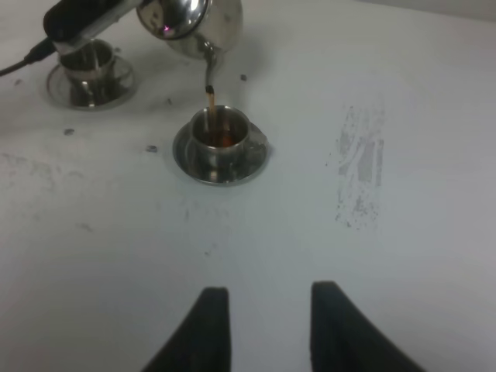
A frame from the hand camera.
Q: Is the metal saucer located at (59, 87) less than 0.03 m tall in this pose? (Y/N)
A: Y.
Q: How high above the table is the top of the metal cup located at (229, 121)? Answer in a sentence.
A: Measured up from the table, the highest point of the metal cup located at (229, 121) is at 0.042 m.
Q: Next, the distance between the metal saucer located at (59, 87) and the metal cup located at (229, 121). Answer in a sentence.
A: The distance of the metal saucer located at (59, 87) from the metal cup located at (229, 121) is about 0.200 m.
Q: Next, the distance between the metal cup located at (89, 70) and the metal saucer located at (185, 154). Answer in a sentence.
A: The metal saucer located at (185, 154) lies at a distance from the metal cup located at (89, 70) of about 0.154 m.
